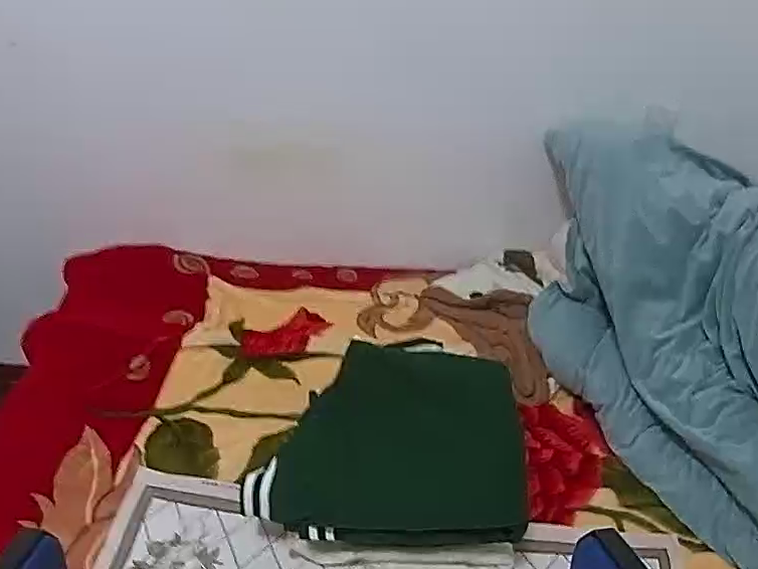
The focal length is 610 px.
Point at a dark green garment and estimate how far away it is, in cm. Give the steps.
Pixel: (407, 452)
Edge pixels: (286, 443), (523, 443)
Apparent size = 523 - 286 = 237 px
Actual size ~ 36.7 cm
Depth = focal length * actual size / apparent size = 610 * 36.7 / 237 = 94.5 cm
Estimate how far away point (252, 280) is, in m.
1.383
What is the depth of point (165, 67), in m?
1.175
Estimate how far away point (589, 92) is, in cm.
111.2
